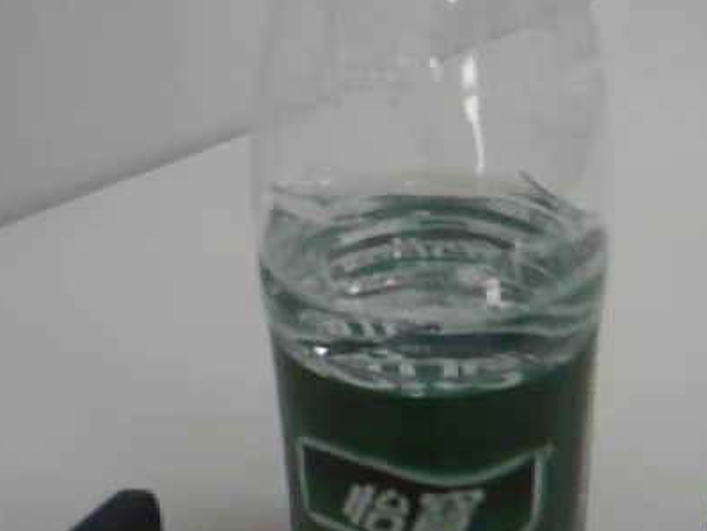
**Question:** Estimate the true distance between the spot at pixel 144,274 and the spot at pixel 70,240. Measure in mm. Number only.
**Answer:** 44

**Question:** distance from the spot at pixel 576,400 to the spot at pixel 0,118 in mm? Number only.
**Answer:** 265

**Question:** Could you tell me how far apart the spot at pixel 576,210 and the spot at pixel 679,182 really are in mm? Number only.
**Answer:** 60

